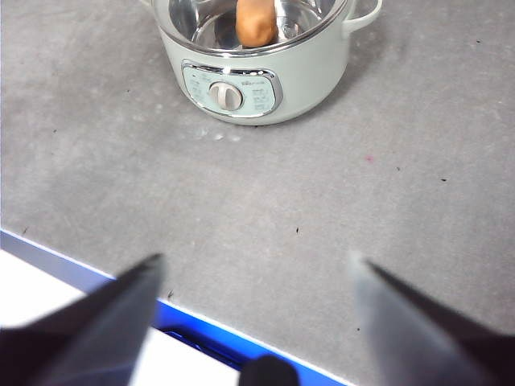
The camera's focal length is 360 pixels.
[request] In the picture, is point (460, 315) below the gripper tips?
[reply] yes
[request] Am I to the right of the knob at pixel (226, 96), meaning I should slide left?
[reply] yes
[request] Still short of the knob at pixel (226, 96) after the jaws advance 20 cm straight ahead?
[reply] yes
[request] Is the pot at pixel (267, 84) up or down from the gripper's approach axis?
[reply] up
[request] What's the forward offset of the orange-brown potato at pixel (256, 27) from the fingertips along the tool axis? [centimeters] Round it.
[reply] about 39 cm
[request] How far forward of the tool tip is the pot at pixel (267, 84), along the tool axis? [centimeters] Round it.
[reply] about 31 cm
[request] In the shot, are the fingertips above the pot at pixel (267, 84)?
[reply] no
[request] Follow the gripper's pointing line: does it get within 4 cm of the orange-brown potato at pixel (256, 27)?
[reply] no
